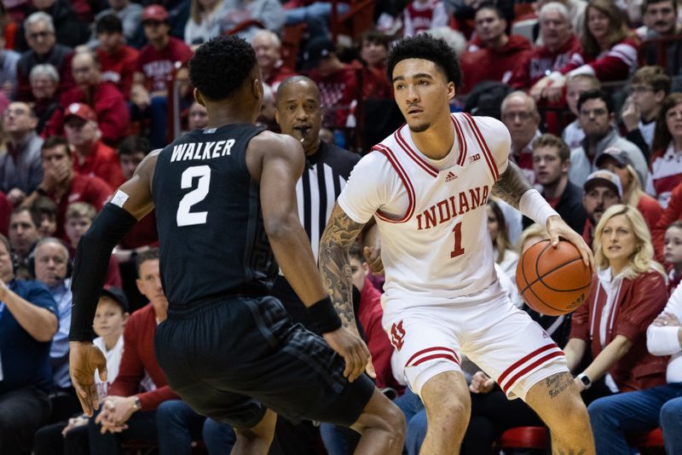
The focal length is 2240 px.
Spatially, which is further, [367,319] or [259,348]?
[367,319]

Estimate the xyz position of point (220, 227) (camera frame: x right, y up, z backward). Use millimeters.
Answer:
(-488, 2, -9062)

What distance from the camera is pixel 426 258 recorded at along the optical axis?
10.7m

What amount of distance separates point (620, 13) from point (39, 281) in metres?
6.24

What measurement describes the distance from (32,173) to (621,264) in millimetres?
10208

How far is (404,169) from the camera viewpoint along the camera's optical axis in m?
10.6

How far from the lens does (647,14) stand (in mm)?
19734

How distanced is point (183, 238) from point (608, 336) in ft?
17.7

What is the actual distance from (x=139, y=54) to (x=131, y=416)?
1216 cm

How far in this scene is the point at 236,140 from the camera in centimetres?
923

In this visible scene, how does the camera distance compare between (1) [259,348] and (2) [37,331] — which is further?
(2) [37,331]

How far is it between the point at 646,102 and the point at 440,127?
25.1ft

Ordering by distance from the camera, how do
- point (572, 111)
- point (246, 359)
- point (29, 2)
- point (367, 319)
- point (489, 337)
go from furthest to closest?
point (29, 2)
point (572, 111)
point (367, 319)
point (489, 337)
point (246, 359)

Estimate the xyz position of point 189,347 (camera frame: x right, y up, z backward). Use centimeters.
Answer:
(-61, -48, -901)

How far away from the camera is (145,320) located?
53.0 ft

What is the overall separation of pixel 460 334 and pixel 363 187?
2.74ft

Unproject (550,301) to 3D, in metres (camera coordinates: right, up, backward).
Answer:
(1.00, -0.35, -10.67)

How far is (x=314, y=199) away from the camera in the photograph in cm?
1312

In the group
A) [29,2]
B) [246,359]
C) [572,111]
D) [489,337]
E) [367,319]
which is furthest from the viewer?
[29,2]

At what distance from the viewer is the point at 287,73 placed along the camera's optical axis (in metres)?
23.3

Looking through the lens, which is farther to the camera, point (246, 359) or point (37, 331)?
point (37, 331)

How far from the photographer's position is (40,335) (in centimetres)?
1578

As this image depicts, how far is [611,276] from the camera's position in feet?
46.7
